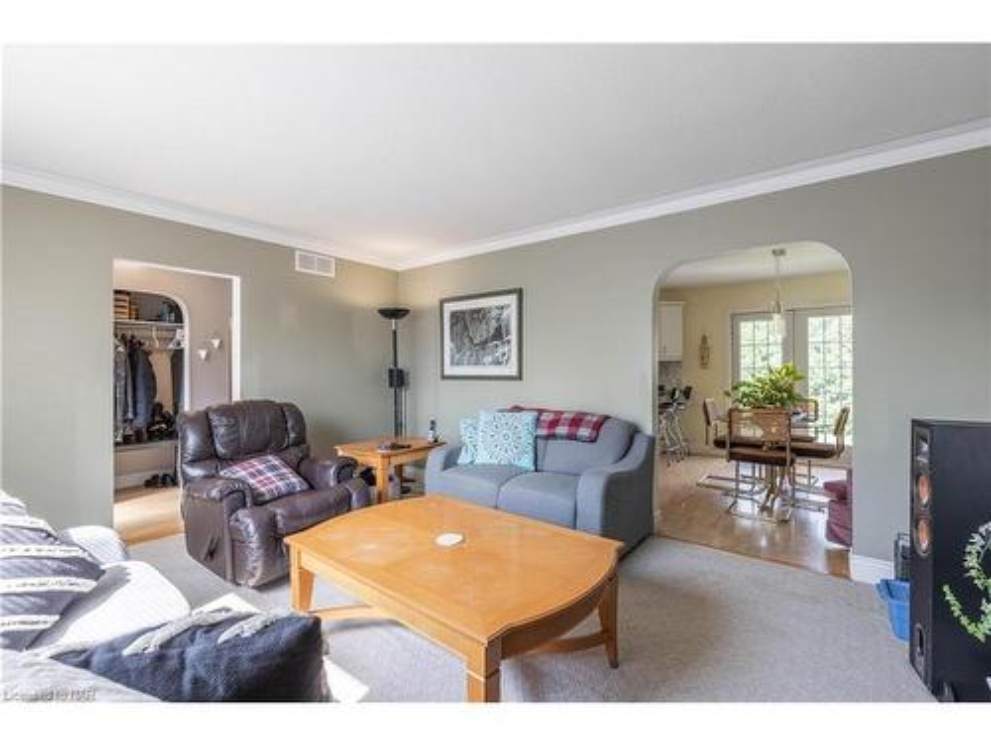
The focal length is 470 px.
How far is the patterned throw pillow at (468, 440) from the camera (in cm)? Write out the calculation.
Edges: (469, 417), (466, 464)
True size ≈ 37.7 cm
Size in pixels = √((469 - 466)² + (464 - 417)²) = 47 px
Distance from the camera = focal length · true size / size in pixels = 470 · 37.7 / 47 = 377.0 cm
